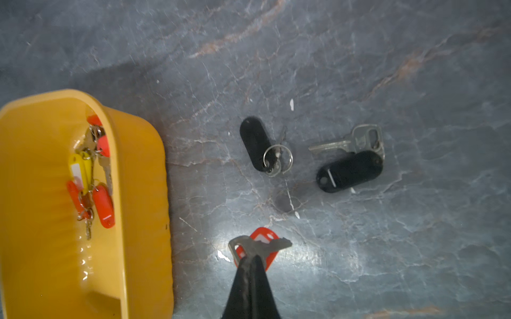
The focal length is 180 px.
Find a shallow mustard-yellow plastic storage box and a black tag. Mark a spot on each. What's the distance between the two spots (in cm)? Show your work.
Shallow mustard-yellow plastic storage box: pixel (68, 277), depth ~ 21.6 cm
Black tag: pixel (252, 133), depth ~ 16.2 cm
Gap across the image ~ 27.1 cm
Depth gap = 21.6 - 16.2 = 5.4 cm
Total distance = sqrt(gap across the image**2 + depth gap**2) = sqrt(27.1**2 + 5.4**2) = 27.6 cm
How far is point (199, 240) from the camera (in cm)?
18.6
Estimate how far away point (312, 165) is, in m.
0.15
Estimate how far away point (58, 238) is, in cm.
21.0
